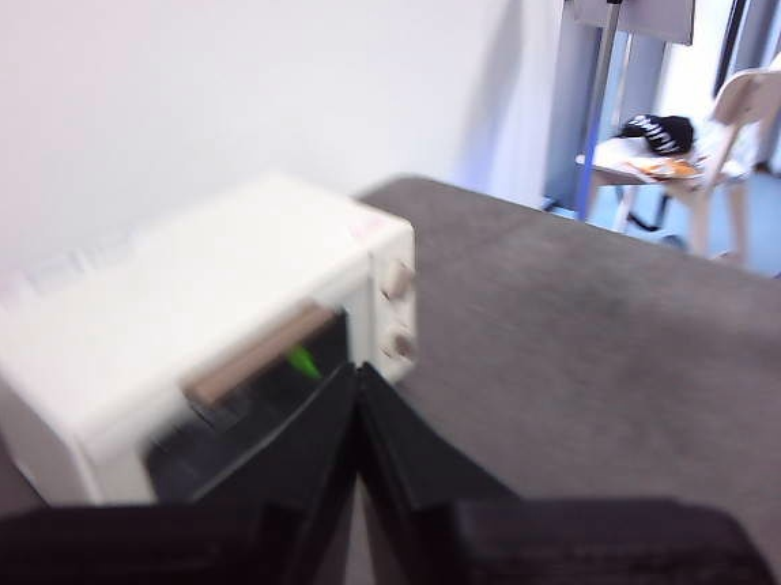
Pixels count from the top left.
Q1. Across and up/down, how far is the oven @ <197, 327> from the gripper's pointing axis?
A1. left 12.5 cm; down 14.8 cm

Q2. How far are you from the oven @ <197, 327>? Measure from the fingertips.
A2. 38.2 cm

